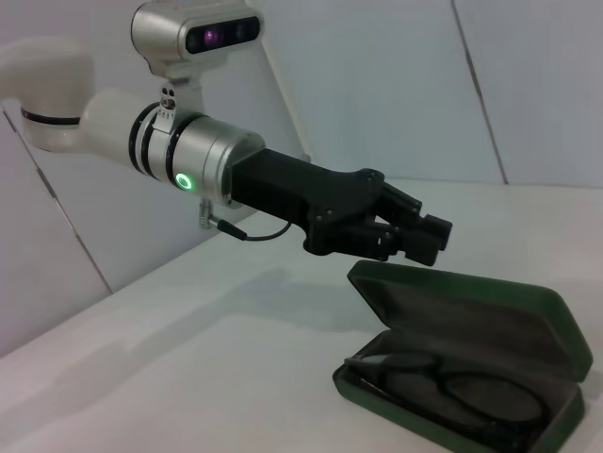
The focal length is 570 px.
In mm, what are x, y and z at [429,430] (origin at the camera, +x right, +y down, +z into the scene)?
(85, 141, 401)

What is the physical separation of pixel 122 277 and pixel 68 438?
38.3 cm

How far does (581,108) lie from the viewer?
59.5 cm

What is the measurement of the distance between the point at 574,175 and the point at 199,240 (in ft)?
1.982

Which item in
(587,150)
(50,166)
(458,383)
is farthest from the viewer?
(50,166)

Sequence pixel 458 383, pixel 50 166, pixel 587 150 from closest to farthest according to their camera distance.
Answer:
1. pixel 458 383
2. pixel 587 150
3. pixel 50 166

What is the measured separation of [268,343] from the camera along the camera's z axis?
59.1cm

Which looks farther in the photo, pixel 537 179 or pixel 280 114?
pixel 280 114

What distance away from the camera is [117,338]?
0.736 metres

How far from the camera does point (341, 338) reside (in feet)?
1.804

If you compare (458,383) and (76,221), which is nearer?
(458,383)

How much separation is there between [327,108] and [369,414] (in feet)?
1.968

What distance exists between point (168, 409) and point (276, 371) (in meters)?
0.110

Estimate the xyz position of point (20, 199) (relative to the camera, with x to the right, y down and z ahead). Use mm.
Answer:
(-409, -40, 820)

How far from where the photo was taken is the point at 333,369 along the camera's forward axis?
1.673 ft

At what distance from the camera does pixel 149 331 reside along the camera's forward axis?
717 mm

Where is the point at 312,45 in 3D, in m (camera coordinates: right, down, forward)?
(0.007, -0.282, 0.888)

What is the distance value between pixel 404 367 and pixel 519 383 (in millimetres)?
86

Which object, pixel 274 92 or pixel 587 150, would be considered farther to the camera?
pixel 274 92

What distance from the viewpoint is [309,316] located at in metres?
0.609

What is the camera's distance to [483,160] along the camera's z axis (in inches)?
28.91

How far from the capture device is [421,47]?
719 mm

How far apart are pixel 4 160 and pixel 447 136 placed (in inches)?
24.00
